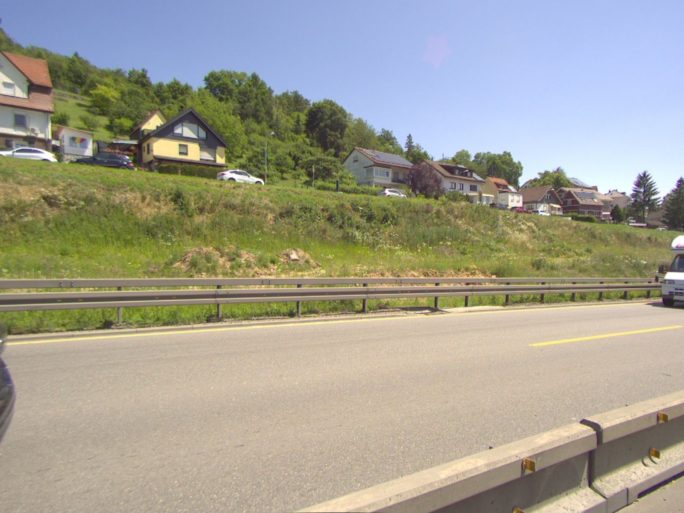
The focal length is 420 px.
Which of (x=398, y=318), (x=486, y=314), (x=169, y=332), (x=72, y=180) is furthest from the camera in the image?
(x=72, y=180)

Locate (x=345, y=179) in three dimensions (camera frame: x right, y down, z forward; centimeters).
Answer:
(55, -1162, 6616)

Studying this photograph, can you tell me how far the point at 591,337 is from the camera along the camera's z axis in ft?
27.2

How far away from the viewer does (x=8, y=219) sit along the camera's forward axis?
71.5 ft

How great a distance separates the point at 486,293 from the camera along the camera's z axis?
14656 mm

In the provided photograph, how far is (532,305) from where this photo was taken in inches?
542

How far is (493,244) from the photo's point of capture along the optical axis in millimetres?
39189

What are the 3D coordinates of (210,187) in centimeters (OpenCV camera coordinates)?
(-1048, -528, 3353)

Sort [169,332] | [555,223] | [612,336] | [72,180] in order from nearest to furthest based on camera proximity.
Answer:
1. [169,332]
2. [612,336]
3. [72,180]
4. [555,223]

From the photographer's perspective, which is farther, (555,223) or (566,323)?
(555,223)

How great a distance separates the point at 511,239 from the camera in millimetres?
43031

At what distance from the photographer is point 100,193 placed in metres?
26.7

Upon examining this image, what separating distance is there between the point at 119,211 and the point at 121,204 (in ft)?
5.72

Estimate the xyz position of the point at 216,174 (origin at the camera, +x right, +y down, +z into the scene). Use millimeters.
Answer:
(-11907, -7469, 39922)

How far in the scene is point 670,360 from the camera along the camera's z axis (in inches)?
255

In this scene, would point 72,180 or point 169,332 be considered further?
point 72,180

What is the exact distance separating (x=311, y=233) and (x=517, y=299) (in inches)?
691

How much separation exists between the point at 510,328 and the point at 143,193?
25.5m

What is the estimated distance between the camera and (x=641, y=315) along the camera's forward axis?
39.4 ft

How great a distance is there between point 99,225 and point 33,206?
353 cm

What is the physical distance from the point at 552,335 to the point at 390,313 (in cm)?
388

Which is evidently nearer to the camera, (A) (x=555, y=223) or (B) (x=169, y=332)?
(B) (x=169, y=332)

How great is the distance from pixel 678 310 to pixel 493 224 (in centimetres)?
3327
